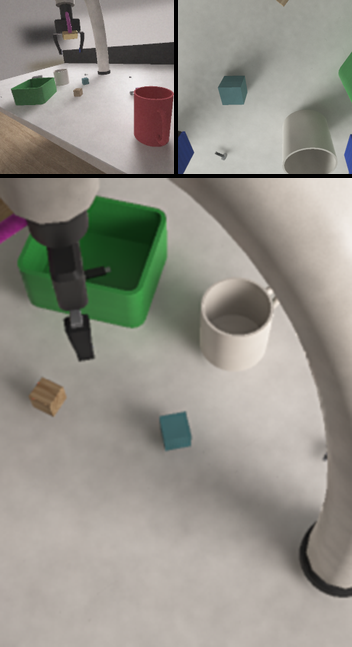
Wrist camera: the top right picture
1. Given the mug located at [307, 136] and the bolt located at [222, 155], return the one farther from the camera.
the bolt
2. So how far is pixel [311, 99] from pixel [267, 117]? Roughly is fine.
around 0.09 metres
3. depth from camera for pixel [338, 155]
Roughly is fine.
around 0.39 metres
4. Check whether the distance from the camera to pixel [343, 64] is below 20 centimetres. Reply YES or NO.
NO
